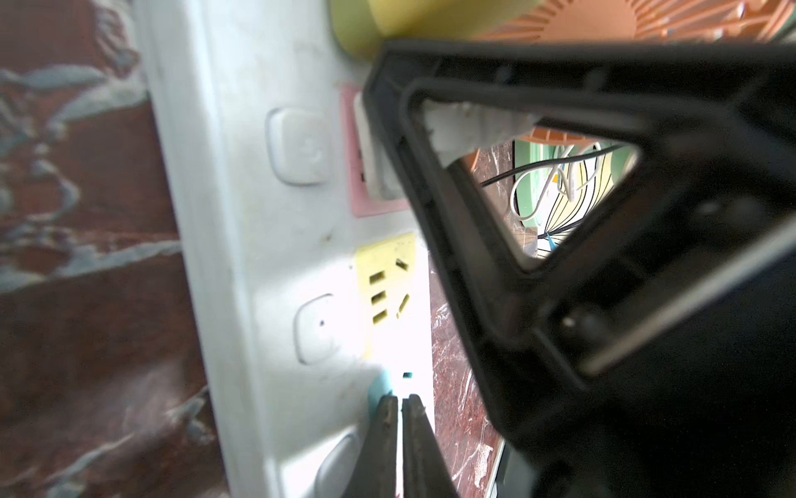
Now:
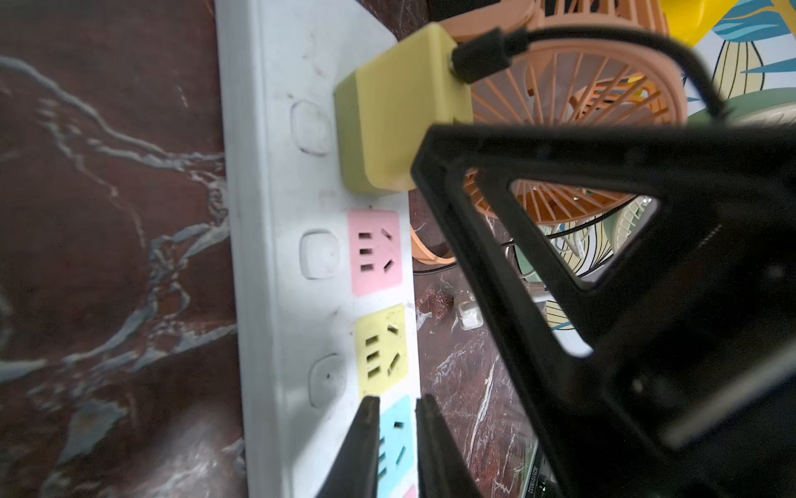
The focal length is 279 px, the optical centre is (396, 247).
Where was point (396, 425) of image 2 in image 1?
[404, 375]
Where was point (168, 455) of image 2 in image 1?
[71, 426]
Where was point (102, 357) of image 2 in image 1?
out of view
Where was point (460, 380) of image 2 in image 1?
hidden
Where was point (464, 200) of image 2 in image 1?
moved
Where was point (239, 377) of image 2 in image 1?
[185, 316]
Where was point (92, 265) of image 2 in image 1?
out of view
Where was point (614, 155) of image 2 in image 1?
moved
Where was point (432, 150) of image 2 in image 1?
moved
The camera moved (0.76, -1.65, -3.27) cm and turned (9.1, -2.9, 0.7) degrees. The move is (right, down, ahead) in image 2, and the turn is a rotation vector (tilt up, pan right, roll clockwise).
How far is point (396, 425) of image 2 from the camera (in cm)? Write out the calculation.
In image 1: (404, 375)
Lens distortion: small, but non-square pixels can throw off triangulation
Estimated depth ≈ 13.1 cm
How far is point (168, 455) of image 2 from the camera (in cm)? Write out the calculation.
In image 1: (71, 426)
Lens distortion: small, but non-square pixels can throw off triangulation
Estimated depth ≈ 8.8 cm
